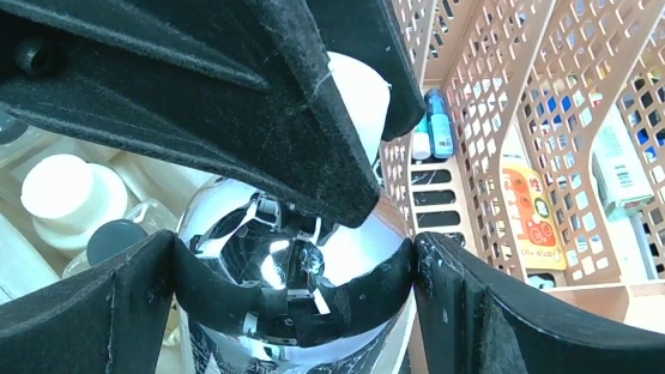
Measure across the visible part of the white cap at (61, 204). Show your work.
True size ≈ 6.2 cm
Endpoints: (35, 226), (107, 167)
Apparent size = √((107 - 35)² + (226 - 167)²) = 93 px
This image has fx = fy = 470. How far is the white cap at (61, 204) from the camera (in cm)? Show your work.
Depth = focal length · true size / apparent size = 470 · 6.2 / 93 = 31.3 cm
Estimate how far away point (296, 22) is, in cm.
7.7
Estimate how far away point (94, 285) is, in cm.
9.4
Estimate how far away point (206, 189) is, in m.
0.13
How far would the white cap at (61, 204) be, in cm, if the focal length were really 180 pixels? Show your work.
Depth = focal length · true size / apparent size = 180 · 6.2 / 93 = 12.0 cm
